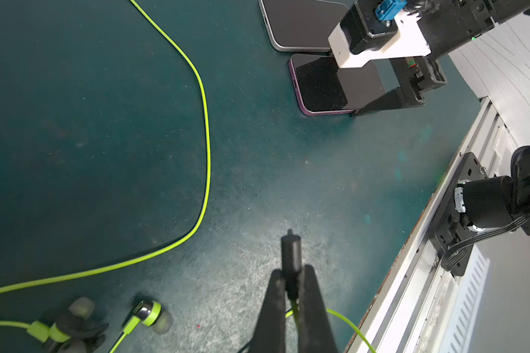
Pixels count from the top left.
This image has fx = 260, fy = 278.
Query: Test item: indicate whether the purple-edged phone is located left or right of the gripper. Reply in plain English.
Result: The answer is right.
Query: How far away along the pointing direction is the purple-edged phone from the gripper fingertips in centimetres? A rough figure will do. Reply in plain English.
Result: 25 cm forward.
